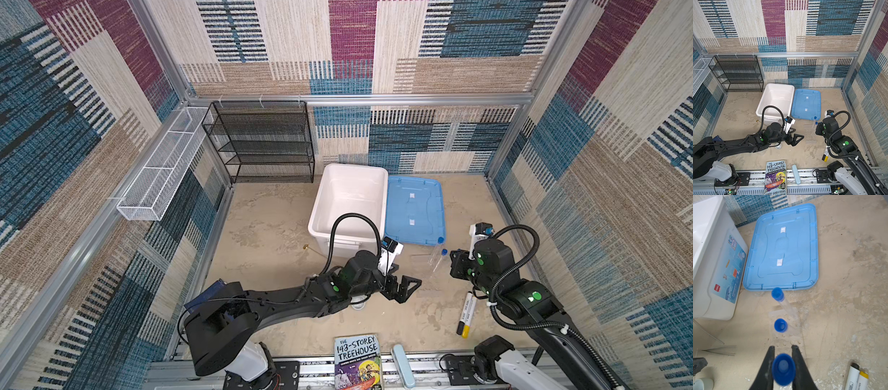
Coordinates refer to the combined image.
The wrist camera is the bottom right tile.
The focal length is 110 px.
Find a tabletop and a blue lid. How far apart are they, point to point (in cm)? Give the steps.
Tabletop: pixel (865, 296), depth ≈ 26.8 cm
Blue lid: pixel (797, 237), depth ≈ 38.7 cm
Gap in the image plane ≈ 24.1 cm
Depth gap = 38.7 - 26.8 = 11.9 cm
Total distance = √(gap in the image plane² + depth gap²) = √(24.1² + 11.9²) = 26.9 cm
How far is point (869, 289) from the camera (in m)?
0.272
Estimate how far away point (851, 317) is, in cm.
26.1
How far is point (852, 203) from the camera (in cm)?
38.4
